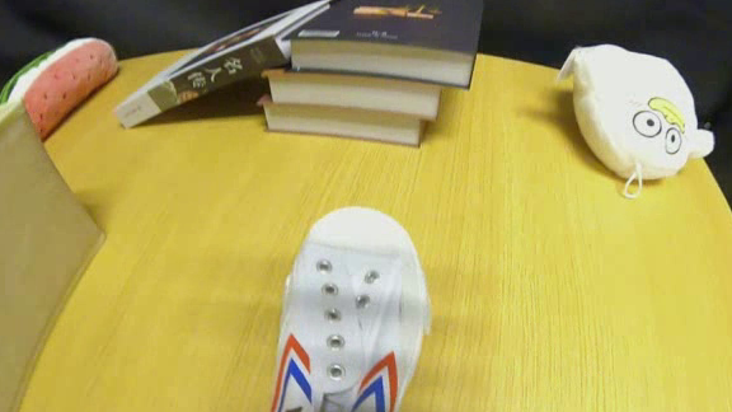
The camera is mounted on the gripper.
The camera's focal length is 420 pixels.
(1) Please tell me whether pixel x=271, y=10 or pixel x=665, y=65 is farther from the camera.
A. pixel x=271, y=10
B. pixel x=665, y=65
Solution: A
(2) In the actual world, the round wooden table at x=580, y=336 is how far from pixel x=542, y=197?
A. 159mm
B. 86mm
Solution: A
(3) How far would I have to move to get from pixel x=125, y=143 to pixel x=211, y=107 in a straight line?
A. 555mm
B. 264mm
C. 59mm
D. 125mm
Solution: D
